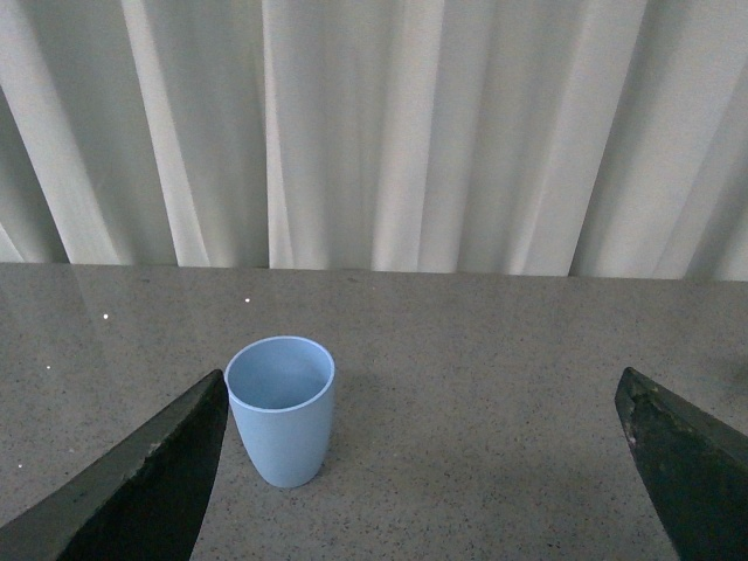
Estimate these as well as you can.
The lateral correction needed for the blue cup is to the left.
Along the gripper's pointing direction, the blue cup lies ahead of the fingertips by 223 mm.
